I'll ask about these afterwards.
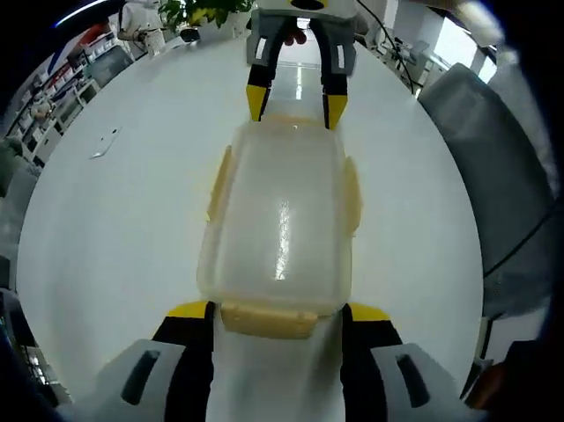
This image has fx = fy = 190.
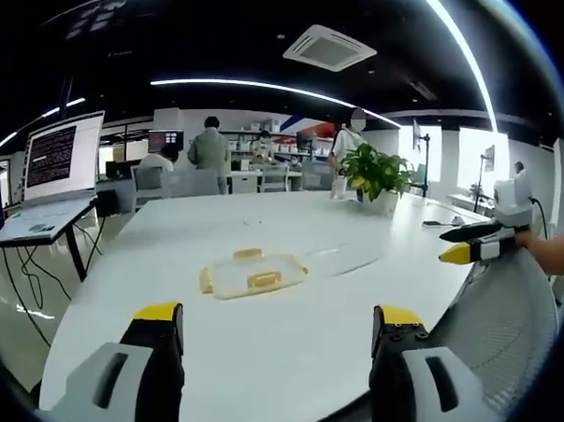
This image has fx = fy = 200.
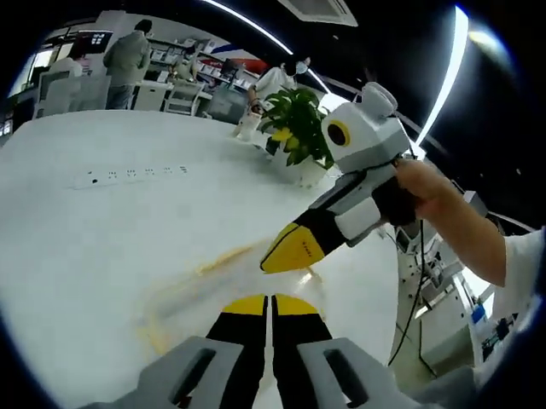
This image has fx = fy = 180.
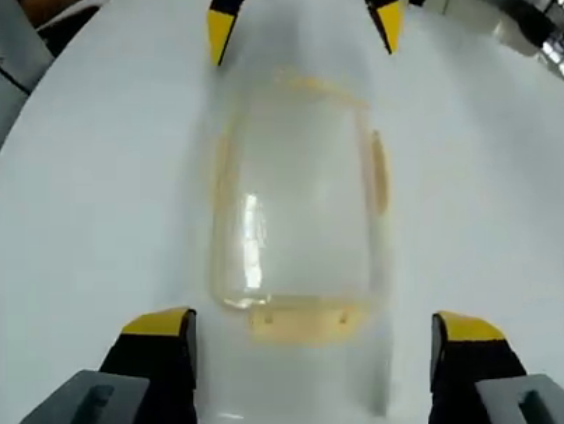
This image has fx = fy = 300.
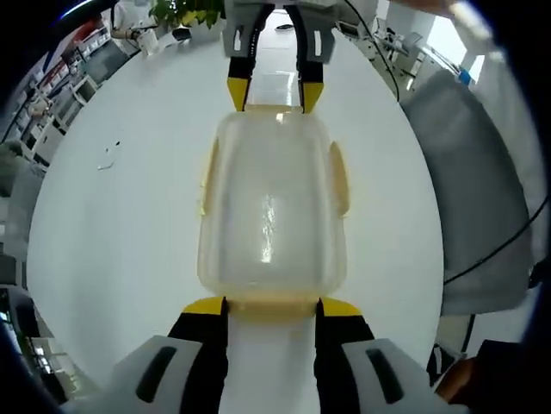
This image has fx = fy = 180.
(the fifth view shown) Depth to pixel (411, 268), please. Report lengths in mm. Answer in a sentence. Its depth is about 179mm.
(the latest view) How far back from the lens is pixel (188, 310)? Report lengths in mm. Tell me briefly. Roughly 82mm.
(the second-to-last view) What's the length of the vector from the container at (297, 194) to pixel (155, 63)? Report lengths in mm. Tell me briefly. roughly 183mm
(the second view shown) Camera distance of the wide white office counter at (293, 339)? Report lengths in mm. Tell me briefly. Somewhere near 214mm.
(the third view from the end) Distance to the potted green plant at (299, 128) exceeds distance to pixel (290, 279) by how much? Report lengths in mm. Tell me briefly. Around 228mm deeper.
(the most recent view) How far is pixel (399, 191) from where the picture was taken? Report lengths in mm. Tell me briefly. 213mm, roughly.
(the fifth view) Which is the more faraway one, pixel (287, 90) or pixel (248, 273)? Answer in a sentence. It would be pixel (287, 90).
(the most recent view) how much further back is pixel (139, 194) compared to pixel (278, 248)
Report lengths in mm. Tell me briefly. Approximately 51mm.
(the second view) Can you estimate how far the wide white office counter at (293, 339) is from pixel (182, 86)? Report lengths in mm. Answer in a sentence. I get 5952mm.
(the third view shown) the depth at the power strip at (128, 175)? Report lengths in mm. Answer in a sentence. It's 271mm away.
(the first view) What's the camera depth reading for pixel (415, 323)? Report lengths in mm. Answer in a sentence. I'd estimate 111mm.
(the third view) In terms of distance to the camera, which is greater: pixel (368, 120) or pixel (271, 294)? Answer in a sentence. Pixel (271, 294) is deeper.
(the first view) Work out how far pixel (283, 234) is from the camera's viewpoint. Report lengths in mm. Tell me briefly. About 127mm.
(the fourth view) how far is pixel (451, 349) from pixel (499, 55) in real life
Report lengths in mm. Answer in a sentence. My estimate is 549mm.
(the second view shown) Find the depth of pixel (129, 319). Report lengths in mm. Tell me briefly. Close to 195mm.
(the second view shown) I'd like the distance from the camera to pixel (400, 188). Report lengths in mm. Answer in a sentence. That's 818mm.
